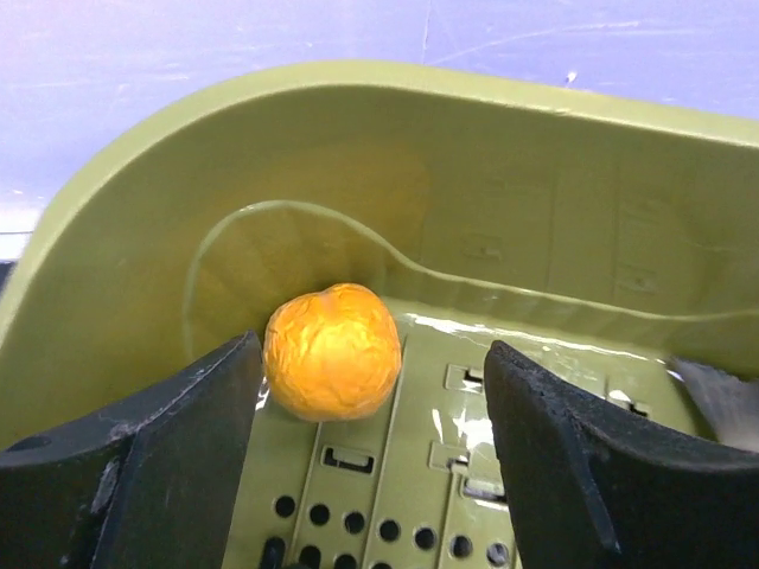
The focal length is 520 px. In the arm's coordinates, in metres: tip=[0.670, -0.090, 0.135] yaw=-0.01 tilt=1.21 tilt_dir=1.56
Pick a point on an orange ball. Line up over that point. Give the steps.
Orange ball: pixel (333, 351)
Going straight down, the gripper lands at: (371, 378)
Error right in the picture ≈ -0.014 m
Error up in the picture ≈ 0.009 m
Picture right, in the arm's axes = (cos(yaw), sin(yaw)) = (cos(-0.01), sin(-0.01)) = (1.000, -0.010)
Picture up, in the arm's axes = (-sin(yaw), cos(yaw)) = (0.010, 1.000)
Move = error right · picture right + error up · picture up = -0.014 · (1.000, -0.010) + 0.009 · (0.010, 1.000) = (-0.014, 0.009) m
Target = tip + move = (0.670, -0.090) + (-0.014, 0.009) = (0.656, -0.081) m
Distance to move = √((-0.014)² + 0.009²) = 0.017 m
Lined up before the move (within 0.02 m)? 0.017 < 0.02, so yes
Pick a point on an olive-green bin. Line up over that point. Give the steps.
Olive-green bin: pixel (547, 178)
Going straight down, the gripper lands at: (371, 378)
Error right in the picture ≈ 0.049 m
Error up in the picture ≈ 0.043 m
Picture right, in the arm's axes = (cos(yaw), sin(yaw)) = (cos(-0.01), sin(-0.01)) = (1.000, -0.010)
Picture up, in the arm's axes = (-sin(yaw), cos(yaw)) = (0.010, 1.000)
Move = error right · picture right + error up · picture up = 0.049 · (1.000, -0.010) + 0.043 · (0.010, 1.000) = (0.049, 0.043) m
Target = tip + move = (0.670, -0.090) + (0.049, 0.043) = (0.719, -0.047) m
Distance to move = √(0.049² + 0.043²) = 0.065 m
Lined up before the move (within 0.02 m)? 0.065 ≥ 0.02, so no
